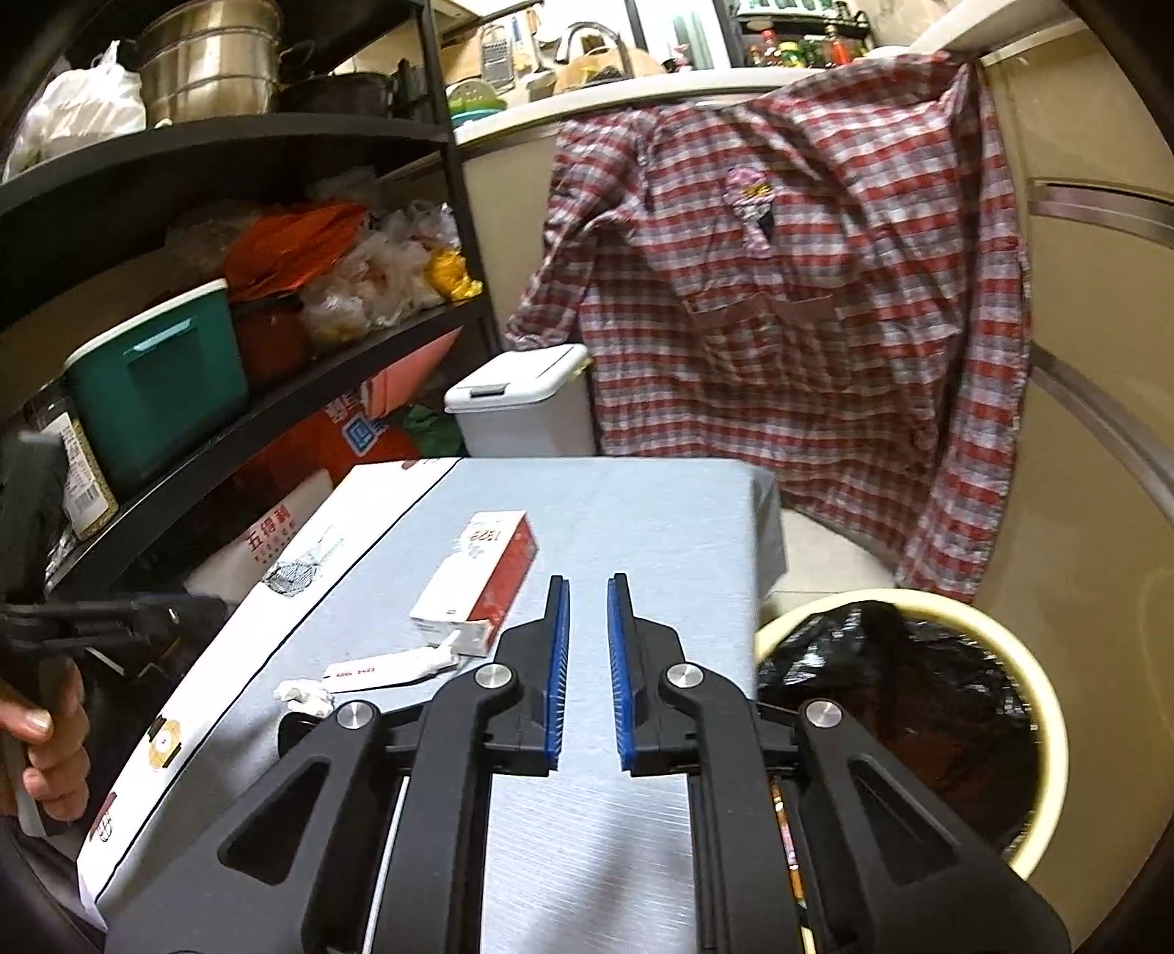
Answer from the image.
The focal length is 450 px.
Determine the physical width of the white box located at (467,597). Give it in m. 0.059 m
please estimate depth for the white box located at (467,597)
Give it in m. 0.285 m
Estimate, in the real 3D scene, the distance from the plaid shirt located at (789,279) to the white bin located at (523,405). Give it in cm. 44.9 cm
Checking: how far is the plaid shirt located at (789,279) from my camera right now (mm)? 582 mm
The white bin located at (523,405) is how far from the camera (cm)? 66.4 cm
